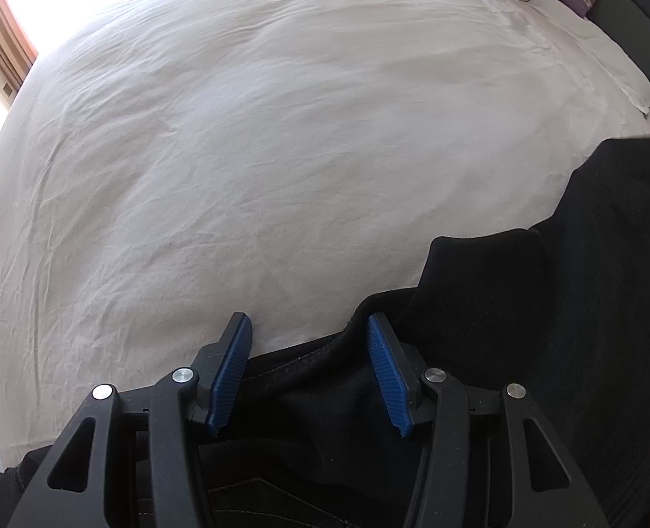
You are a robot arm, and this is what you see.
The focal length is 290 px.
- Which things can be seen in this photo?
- A bed with a white sheet, a black garment or cloth, part of a curtain, and the gripper's two fingers are in view.
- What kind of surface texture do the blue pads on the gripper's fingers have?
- Fine ridges
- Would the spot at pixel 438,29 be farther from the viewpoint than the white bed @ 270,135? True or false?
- true
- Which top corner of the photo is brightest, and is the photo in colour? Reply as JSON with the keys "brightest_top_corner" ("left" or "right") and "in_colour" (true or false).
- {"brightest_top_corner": "left", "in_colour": true}
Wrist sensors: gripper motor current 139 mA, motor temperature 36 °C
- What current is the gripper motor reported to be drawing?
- 139 mA
